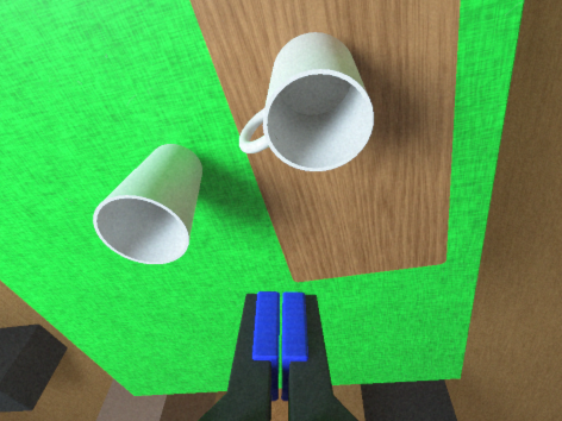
the cup at (145, 220) vs the spot at (178, 217) nearer camera = spot at (178, 217)
the spot at (266, 251)/the mug at (313, 106) farther from lens = spot at (266, 251)
the spot at (358, 11) depth from viewpoint (centimetres) = 28.6
deeper object, the spot at (36, 328) vs the spot at (138, 6) = spot at (36, 328)
distance the mug at (313, 106) to the cup at (145, 220) (centimetres) = 21.4
greater camera distance (the spot at (89, 171), the spot at (486, 350)) = spot at (486, 350)
